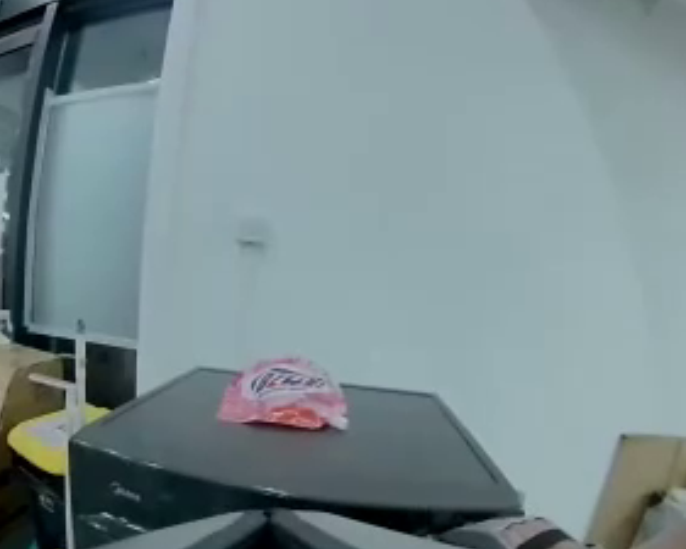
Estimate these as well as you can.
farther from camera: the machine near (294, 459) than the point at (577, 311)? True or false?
False

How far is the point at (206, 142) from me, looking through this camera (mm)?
I'd estimate 1168 mm.

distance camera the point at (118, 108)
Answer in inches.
Somewhere near 59.7 in.

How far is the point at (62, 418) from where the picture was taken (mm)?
About 941 mm from the camera.

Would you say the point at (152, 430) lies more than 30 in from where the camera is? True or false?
False

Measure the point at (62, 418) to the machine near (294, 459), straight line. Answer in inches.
Looks like 40.8 in.

